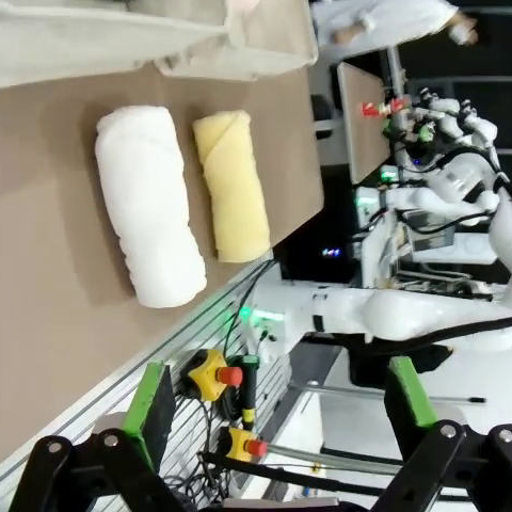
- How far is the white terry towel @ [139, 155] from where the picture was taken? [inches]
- 13 inches.
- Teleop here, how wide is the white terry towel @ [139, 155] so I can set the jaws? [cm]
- 8 centimeters.
